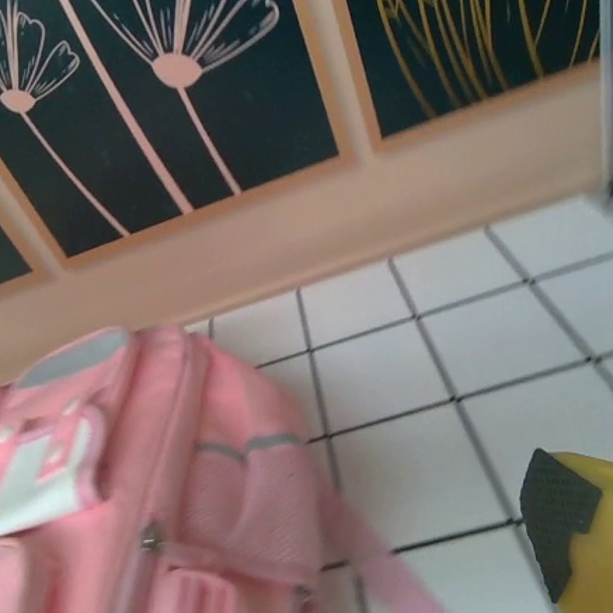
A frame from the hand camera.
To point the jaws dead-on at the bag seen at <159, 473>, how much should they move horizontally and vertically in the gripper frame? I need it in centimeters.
4.7 cm left / 15.0 cm down
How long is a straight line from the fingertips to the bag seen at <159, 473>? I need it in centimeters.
21.7 cm
